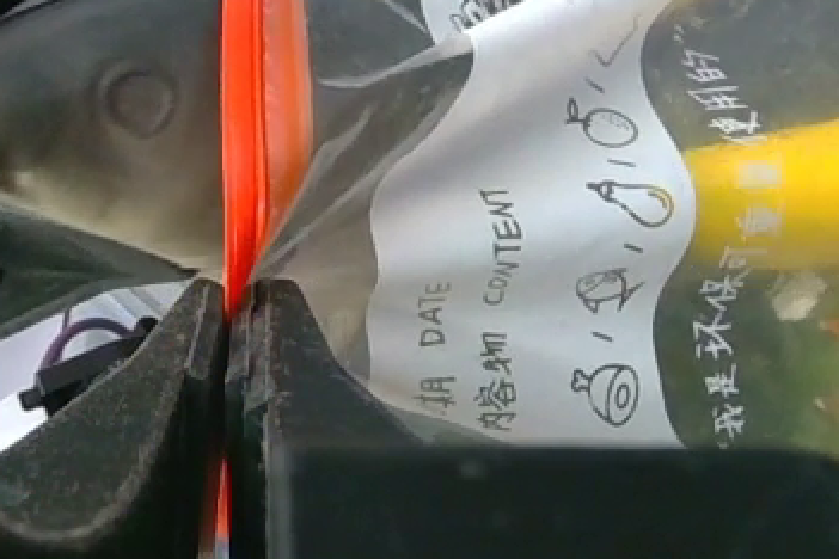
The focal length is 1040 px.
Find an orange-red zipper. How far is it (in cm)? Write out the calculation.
Position in the image: (261, 3)
Edge pixels: (221, 48), (307, 48)
Apparent size = 307 - 221 = 86 px
Physical size ~ 1.2 cm
Depth = focal length * physical size / apparent size = 1040 * 1.2 / 86 = 14.5 cm
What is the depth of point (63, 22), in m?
0.146
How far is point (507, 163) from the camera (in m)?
0.169
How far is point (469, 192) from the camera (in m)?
0.166
